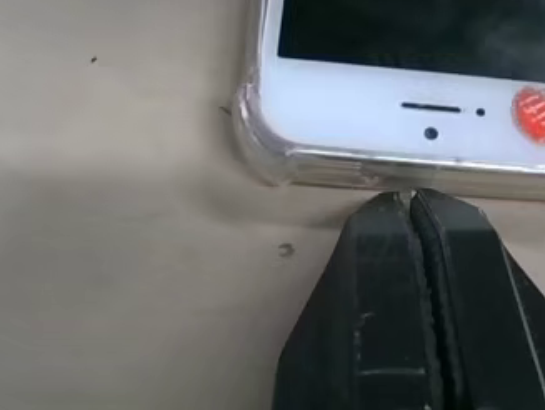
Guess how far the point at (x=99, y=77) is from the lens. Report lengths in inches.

It's roughly 4.3 in from the lens.

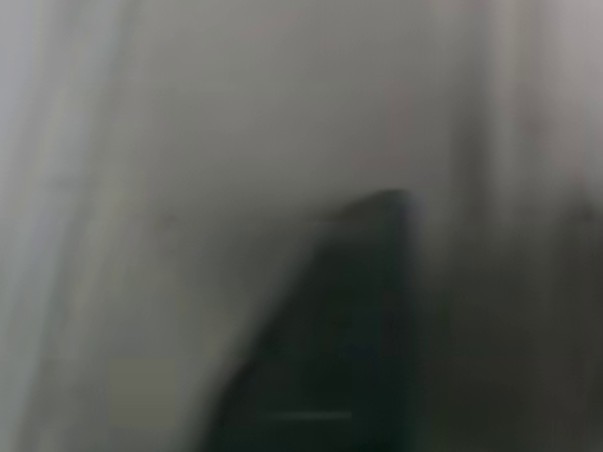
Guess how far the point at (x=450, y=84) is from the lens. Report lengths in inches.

It's roughly 4.4 in from the lens.

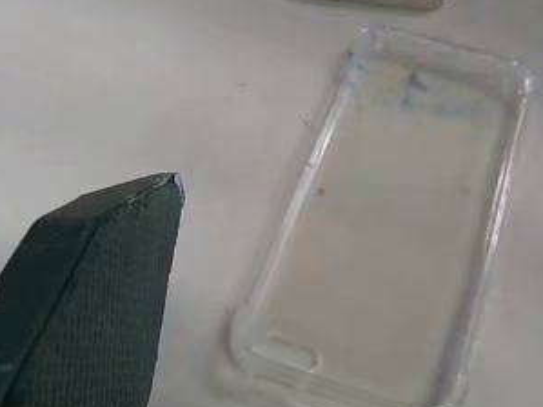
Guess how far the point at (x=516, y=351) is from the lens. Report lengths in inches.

It's roughly 6.6 in from the lens.

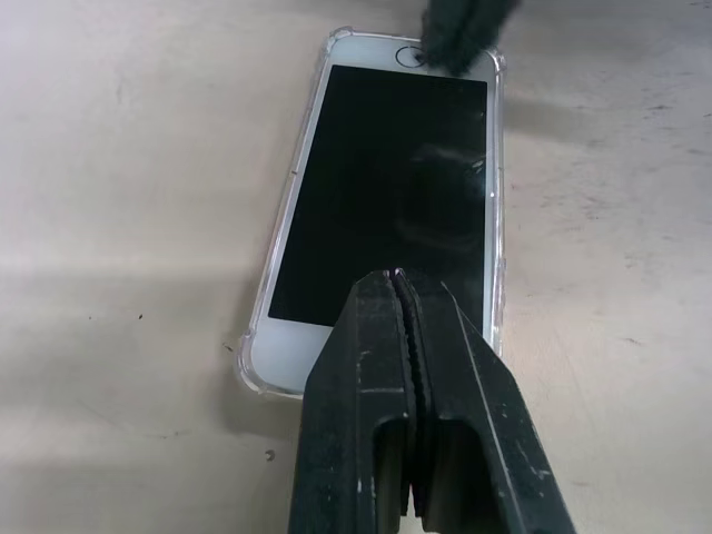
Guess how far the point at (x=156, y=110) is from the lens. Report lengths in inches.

It's roughly 5.4 in from the lens.

